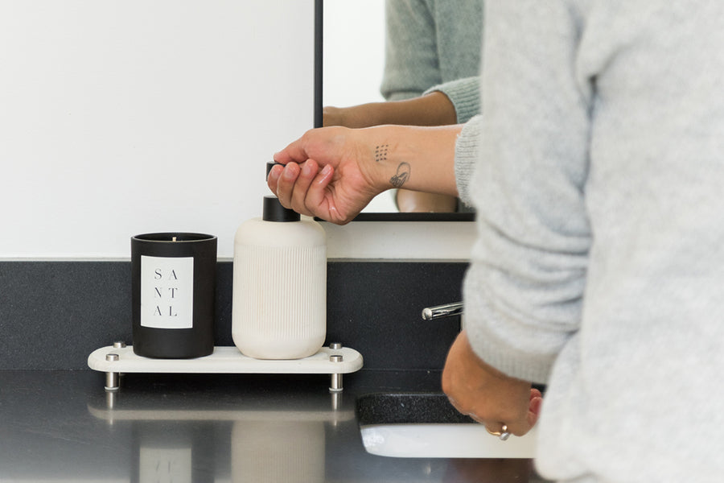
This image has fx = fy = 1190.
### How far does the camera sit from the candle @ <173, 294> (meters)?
roughly 1.051 meters

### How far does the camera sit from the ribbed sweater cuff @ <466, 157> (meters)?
roughly 0.955 meters

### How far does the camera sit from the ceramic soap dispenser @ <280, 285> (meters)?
roughly 1.053 meters

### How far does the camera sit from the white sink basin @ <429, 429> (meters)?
roughly 1.106 meters

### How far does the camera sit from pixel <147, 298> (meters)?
roughly 1.054 meters

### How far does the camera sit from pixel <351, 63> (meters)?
roughly 1.112 meters

